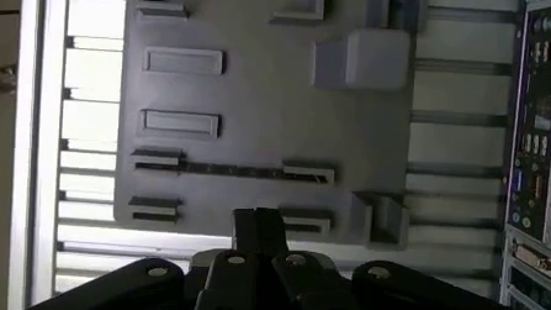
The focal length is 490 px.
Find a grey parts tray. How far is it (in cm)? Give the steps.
Position in the image: (268, 79)
Endpoints: (122, 89), (410, 108)
Span in the image = √((410 - 122)² + (108 - 89)²) = 289 px
True span ≈ 21.4 cm
Distance from the camera = focal length × true span / span in the image = 490 × 21.4 / 289 = 36.3 cm
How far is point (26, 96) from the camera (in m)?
0.37
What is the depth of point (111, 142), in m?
0.38
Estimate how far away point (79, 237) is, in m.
0.38
